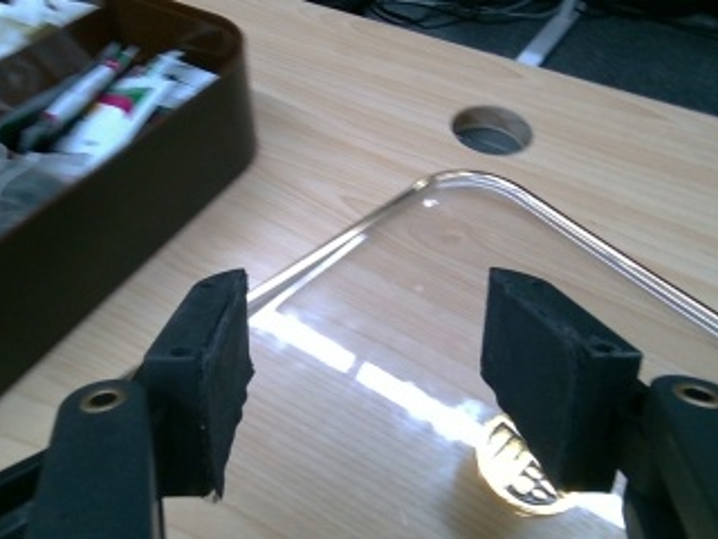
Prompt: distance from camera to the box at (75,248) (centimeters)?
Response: Approximately 18.9 cm

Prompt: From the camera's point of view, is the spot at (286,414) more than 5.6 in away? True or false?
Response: True

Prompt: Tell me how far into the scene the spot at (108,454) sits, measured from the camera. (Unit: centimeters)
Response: Approximately 5.4 cm

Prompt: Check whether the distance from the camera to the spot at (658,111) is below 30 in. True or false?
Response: True

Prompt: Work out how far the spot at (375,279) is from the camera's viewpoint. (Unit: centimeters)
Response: Approximately 23.4 cm

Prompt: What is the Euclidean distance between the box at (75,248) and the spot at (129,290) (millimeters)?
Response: Approximately 39 mm

